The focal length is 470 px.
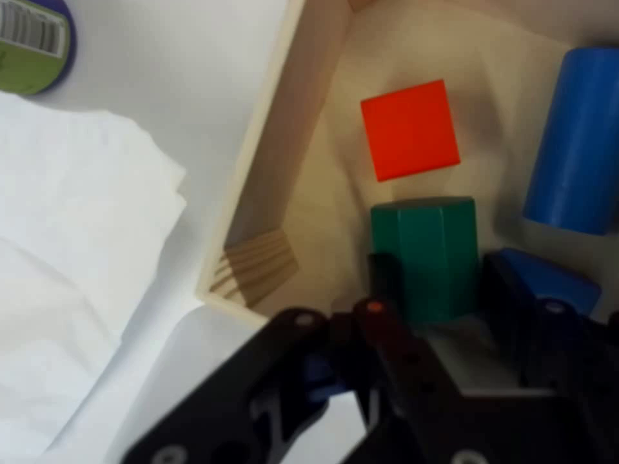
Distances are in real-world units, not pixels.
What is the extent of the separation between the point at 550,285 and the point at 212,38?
17.7 centimetres

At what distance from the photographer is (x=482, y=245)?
0.202m

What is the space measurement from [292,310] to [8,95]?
201 millimetres

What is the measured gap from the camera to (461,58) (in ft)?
0.639

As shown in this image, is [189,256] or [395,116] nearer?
[395,116]

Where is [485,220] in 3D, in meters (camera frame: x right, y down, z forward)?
(0.077, -0.005, 0.200)

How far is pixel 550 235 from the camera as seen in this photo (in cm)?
19.4

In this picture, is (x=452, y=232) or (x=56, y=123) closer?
(x=452, y=232)

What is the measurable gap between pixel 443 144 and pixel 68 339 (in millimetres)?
206

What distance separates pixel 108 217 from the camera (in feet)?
0.777

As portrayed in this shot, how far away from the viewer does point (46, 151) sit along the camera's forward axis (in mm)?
240

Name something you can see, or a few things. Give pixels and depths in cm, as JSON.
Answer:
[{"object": "green block", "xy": [429, 258], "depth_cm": 16.0}, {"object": "blue cylinder", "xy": [590, 138], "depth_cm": 16.7}, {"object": "box", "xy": [275, 181], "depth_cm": 18.7}, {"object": "red block", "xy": [411, 131], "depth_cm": 16.9}]

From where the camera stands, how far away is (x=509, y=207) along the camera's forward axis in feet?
0.647

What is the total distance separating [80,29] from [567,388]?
0.245 m

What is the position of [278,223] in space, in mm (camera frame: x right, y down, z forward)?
(-13, -4, 213)

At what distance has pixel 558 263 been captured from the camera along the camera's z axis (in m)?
0.192

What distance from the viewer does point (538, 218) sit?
7.05 inches
